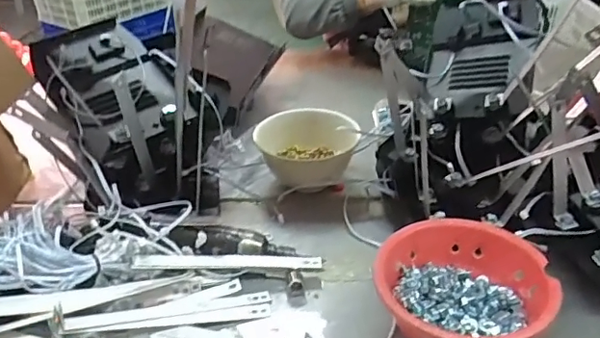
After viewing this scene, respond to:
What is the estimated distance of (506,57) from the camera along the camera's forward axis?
77.0 centimetres

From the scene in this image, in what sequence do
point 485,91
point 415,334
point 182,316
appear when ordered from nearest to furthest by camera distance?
1. point 415,334
2. point 182,316
3. point 485,91

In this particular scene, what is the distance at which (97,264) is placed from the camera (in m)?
0.612

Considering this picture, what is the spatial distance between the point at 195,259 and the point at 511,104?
1.483ft

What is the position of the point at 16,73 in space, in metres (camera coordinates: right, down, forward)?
(-0.353, -0.117, 0.698)

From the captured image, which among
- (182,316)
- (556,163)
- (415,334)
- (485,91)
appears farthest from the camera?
(485,91)

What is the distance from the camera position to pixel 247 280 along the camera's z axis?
0.623 m

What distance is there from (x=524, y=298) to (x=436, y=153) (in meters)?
0.235

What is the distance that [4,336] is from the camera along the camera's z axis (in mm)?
549

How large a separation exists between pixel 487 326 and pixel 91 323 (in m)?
0.404

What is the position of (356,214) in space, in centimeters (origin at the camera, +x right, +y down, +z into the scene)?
(8.0, 6.4, 75.2)

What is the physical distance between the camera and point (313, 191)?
2.664ft

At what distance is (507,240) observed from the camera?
0.566m

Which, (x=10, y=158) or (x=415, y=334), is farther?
(x=10, y=158)

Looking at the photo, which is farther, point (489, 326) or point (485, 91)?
point (485, 91)

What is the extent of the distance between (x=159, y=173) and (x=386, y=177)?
30.8cm

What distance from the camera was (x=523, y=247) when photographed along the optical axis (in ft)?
1.846

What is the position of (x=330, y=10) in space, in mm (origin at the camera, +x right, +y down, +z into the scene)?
(66, -331, 1164)

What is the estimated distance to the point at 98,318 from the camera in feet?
1.840

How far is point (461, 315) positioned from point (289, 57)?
1072 mm

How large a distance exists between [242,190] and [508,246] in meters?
0.393

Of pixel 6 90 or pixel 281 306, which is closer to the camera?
pixel 281 306

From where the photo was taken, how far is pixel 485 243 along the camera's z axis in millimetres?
590
